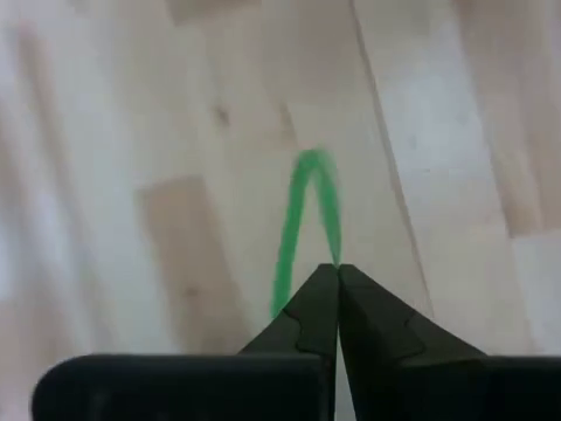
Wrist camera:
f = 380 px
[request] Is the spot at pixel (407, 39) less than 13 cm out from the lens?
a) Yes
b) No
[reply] b
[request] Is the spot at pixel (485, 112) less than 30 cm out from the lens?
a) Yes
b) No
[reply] a
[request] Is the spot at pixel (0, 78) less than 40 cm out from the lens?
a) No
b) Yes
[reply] b
